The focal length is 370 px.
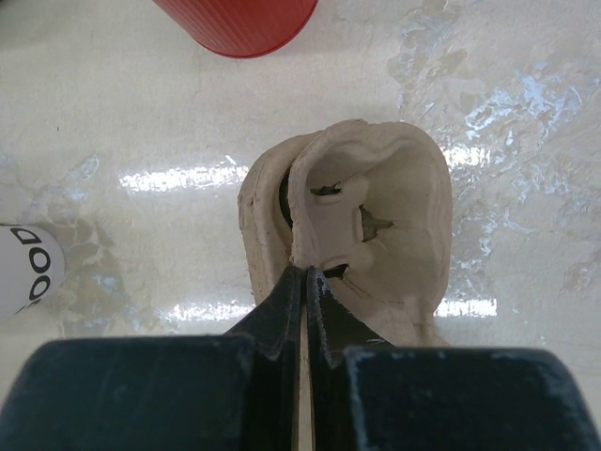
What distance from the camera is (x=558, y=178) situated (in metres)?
0.230

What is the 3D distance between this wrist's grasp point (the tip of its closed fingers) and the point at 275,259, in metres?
0.022

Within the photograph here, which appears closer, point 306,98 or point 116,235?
point 306,98

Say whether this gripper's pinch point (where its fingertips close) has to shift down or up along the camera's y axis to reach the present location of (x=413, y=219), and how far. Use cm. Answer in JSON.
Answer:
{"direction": "up", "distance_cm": 2.4}

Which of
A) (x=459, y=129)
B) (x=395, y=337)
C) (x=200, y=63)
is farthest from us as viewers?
(x=200, y=63)

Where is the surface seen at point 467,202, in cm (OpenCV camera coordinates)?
(10.4, -1.9, 24.0)

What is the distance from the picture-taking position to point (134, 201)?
275mm

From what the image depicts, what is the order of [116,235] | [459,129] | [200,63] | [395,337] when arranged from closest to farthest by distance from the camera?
[395,337] < [459,129] < [200,63] < [116,235]

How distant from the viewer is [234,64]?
25.4 centimetres

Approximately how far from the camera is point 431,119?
238mm

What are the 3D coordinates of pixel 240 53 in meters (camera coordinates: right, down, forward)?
(-0.045, -0.118, 0.244)

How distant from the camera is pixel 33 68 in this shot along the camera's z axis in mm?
278

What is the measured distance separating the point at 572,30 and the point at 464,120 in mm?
80

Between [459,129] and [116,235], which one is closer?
[459,129]

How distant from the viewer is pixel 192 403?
0.099 ft

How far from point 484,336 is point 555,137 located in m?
0.136

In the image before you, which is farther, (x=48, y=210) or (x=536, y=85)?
(x=48, y=210)

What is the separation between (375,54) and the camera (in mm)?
240

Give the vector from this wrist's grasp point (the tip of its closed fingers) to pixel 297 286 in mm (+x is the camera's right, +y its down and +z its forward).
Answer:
(-2, 0, -30)

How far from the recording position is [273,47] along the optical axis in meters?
0.246

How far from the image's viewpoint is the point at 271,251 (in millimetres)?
166

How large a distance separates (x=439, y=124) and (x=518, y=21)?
0.077 meters

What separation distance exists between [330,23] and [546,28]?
0.437 ft

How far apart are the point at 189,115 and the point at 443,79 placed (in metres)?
0.175

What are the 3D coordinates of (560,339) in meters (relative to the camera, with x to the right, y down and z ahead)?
(0.165, 0.071, 0.239)

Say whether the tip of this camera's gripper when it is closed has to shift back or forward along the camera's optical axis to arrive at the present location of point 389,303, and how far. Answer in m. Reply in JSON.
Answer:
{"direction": "forward", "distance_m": 0.059}

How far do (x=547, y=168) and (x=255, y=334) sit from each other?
0.755ft
